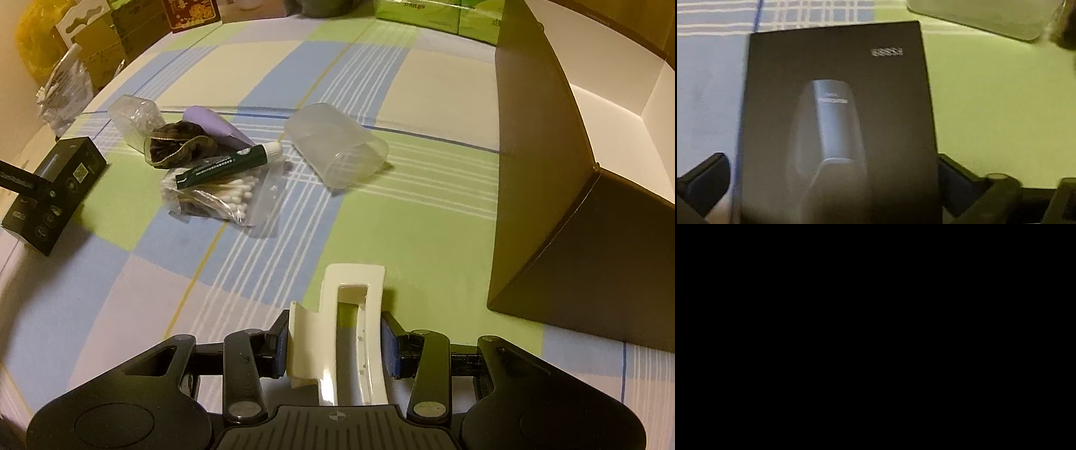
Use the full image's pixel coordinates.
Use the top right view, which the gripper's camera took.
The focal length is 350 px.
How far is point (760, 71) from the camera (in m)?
0.135
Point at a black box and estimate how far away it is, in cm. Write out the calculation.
Position in the image: (837, 122)
Edges: (741, 145), (934, 134)
Span in the image = √((934 − 741)² + (145 − 134)²) = 193 px
Real span ≈ 7.1 cm
Distance = focal length × real span ÷ span in the image = 350 × 7.1 ÷ 193 = 12.9 cm
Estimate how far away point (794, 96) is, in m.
0.129
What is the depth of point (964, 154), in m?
0.171
